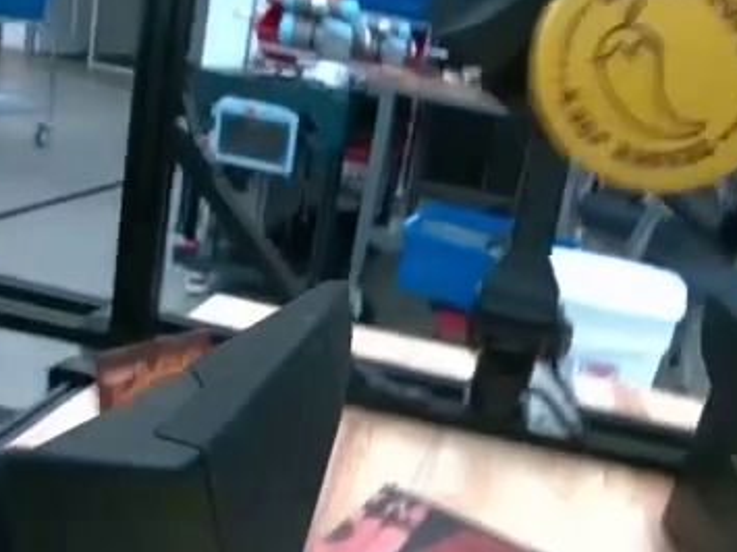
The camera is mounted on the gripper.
EE-frame vertical error the yellow lid at (665, 50):
1.5 inches up
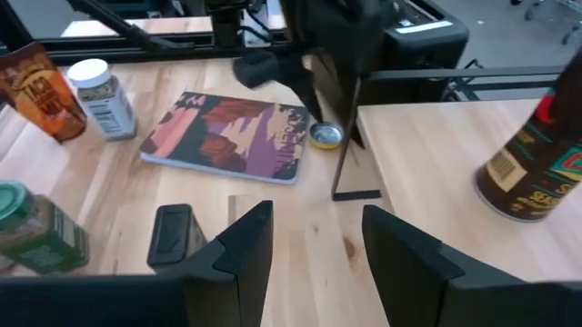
EE-frame vertical error the green-lidded jar at (43, 239):
3.9 inches down
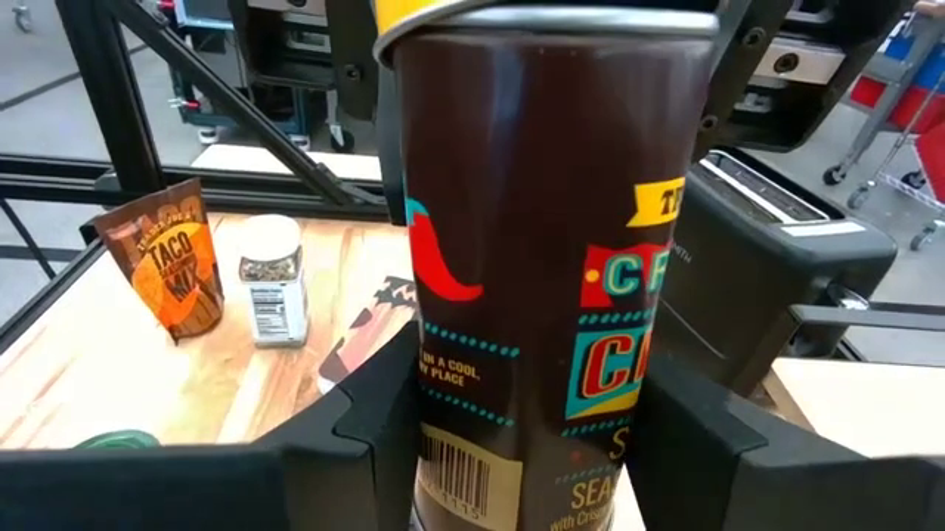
EE-frame vertical error the can at (552, 90):
2.2 inches up
